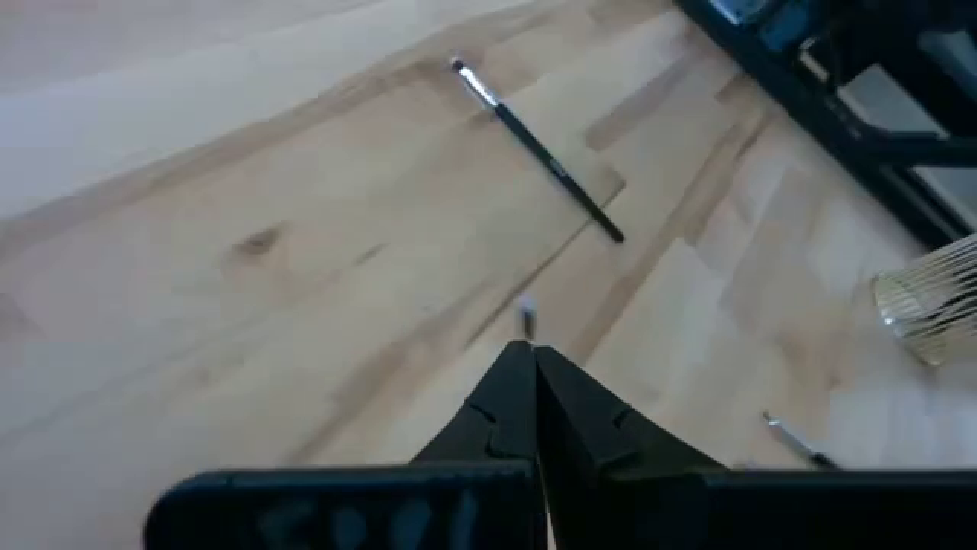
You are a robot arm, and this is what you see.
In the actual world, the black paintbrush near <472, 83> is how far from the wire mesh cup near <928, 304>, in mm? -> Approximately 377 mm.
